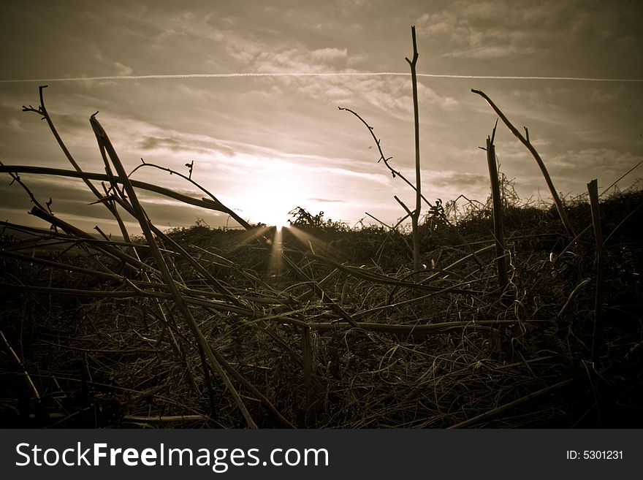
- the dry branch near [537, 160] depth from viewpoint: 1151 millimetres.
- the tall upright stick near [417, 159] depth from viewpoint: 1203 millimetres.
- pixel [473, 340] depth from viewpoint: 1183 millimetres.
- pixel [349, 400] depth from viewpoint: 1072 millimetres.
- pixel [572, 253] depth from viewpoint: 1198 millimetres.
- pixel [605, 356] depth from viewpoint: 986 millimetres.
